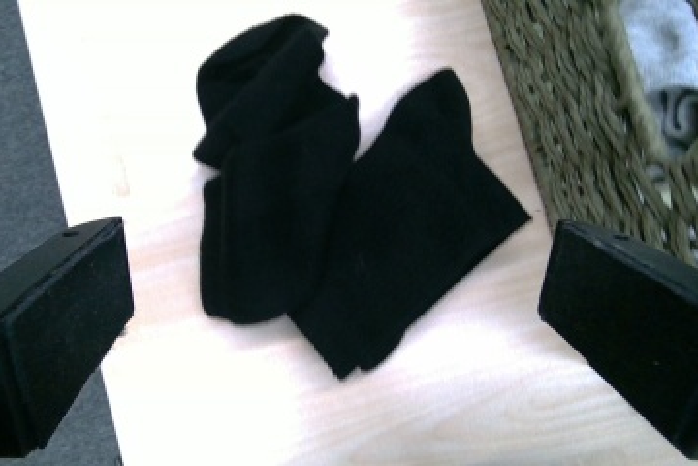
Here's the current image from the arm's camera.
(1) How long is the sock at (427, 210)?
Solution: approximately 4.7 inches
(2) What's the depth of the sock at (427, 210) in this frame?
Solution: approximately 7.9 inches
(3) Is the sock at (427, 210)'s width under 1 inch?
Solution: nope
